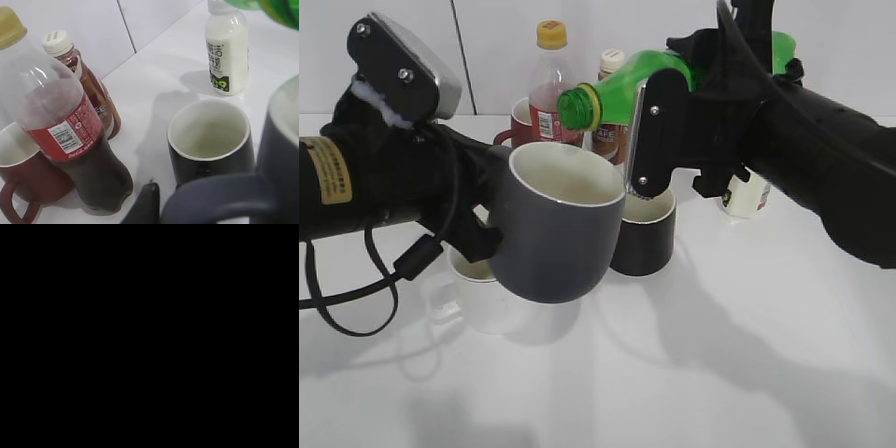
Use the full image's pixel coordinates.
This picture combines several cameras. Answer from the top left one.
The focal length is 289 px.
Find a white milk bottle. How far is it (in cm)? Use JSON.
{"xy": [226, 52], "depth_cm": 39.4}
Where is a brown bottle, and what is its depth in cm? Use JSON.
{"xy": [89, 85], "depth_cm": 37.5}
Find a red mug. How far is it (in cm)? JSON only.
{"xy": [27, 173], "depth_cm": 32.2}
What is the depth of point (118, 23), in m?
0.531
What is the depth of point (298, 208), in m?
0.074
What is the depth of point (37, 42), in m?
0.437
